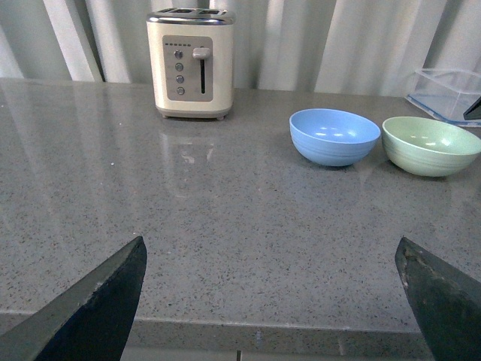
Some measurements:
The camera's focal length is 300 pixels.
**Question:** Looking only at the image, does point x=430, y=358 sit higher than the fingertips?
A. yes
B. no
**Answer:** B. no

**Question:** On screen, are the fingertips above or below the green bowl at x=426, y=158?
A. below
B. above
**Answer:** A. below

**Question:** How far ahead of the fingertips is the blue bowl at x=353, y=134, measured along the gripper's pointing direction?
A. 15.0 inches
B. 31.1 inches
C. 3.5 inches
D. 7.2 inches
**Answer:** A. 15.0 inches

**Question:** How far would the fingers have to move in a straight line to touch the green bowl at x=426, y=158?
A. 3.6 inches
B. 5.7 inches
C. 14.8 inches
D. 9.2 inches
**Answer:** C. 14.8 inches

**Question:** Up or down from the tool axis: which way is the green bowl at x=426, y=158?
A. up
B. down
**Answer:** B. down

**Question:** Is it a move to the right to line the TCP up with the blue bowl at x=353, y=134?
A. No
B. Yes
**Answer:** B. Yes

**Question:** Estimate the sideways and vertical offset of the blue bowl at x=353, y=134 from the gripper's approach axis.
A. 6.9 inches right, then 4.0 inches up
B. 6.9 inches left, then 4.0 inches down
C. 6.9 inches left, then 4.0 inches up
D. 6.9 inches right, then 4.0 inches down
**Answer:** D. 6.9 inches right, then 4.0 inches down

